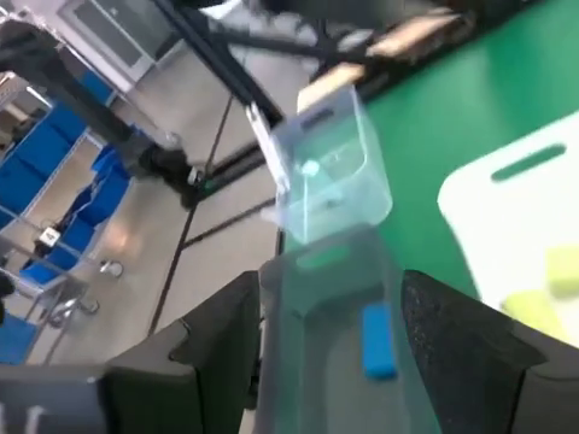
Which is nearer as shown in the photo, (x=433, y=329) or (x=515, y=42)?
(x=433, y=329)

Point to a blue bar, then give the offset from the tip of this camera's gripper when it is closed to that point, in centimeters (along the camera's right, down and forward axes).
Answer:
[378, 340], offset (6.8, 9.0, 23.8)

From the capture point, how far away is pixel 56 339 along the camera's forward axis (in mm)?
2931

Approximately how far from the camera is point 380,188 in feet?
1.382

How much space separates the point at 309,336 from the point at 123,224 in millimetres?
3487

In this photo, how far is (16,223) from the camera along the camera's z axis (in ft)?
9.375

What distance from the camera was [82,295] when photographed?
9.955ft

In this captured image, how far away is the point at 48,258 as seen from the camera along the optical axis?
3.013m

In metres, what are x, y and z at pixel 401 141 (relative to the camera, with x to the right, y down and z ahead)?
(0.144, -0.097, 0.507)

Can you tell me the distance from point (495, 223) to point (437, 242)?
0.059 metres

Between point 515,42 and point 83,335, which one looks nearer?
point 515,42

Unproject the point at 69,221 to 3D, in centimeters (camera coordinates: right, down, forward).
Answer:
(-179.4, 3.5, 319.1)

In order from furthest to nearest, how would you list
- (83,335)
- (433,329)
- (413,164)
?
(83,335) > (413,164) > (433,329)

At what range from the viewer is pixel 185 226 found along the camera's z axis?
2788 millimetres

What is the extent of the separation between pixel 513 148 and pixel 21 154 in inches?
132.71

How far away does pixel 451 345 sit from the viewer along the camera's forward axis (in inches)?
3.08

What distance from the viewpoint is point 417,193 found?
17.18 inches

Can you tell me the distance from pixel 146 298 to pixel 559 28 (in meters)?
2.511
